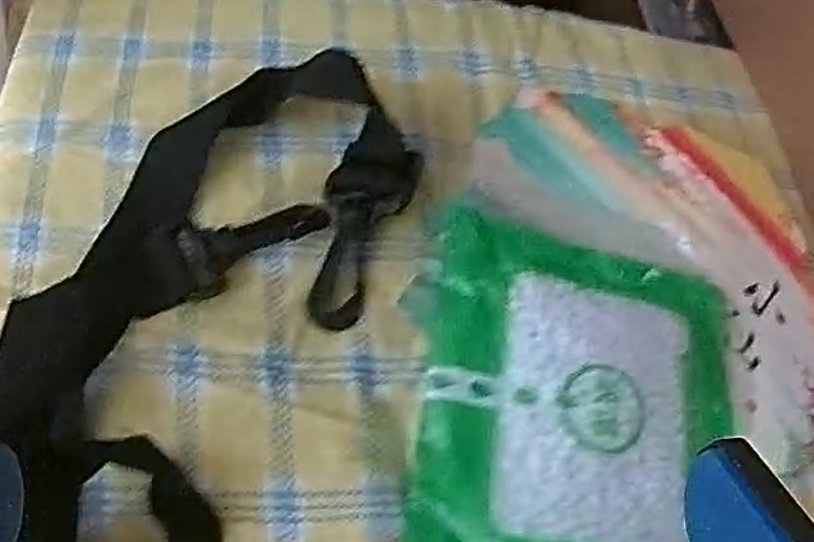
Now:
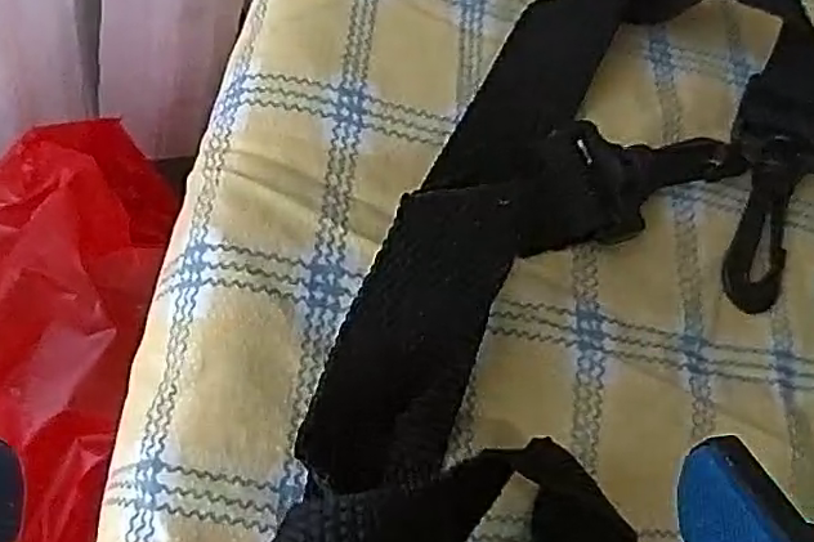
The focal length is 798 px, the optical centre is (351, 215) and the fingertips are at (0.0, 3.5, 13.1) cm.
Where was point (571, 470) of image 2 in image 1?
[154, 454]
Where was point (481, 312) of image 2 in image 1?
[91, 361]
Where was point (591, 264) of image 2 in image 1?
[192, 316]
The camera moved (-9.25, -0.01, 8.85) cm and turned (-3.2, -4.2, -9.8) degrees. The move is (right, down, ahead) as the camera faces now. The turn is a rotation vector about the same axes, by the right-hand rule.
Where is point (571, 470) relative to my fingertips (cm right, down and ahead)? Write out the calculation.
In image 1: (154, 454)
Lens distortion: too large to triangulate
Depth ≈ 14.3 cm
Right of the camera ≈ 4.2 cm
Down from the camera ≈ 4.9 cm
Offset = (right, down, depth) - fingertips = (4.2, 4.9, 14.3) - (0.0, 3.5, 13.1) = (4.2, 1.4, 1.2) cm
Is that point where the fingertips would close? maybe
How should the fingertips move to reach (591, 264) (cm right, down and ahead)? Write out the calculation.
In image 1: (192, 316)
Lens distortion: small
Without the rotation = (192, 316) rotated by (3.2, 4.2, 9.8) degrees = (242, 247)
Disparity in x = 242 - 591 = -349 px
Pixels from centre = 242 - 351 = -109 px
Depth = (focal length · move right - pixels from centre · move ahead) / disparity = (798 · (-9.25) - (-109) · 8.85) / (-349) = (-7381.5 - (-964.65)) / (-349) = -6416.85 / (-349) = 18.4 cm
Right of the camera ≈ 5.7 cm
Down from the camera ≈ 1.2 cm
Offset = (right, down, depth) - fingertips = (5.7, 1.2, 18.4) - (0.0, 3.5, 13.1) = (5.7, -2.3, 5.3) cm
Is that point where the fingertips would close? no
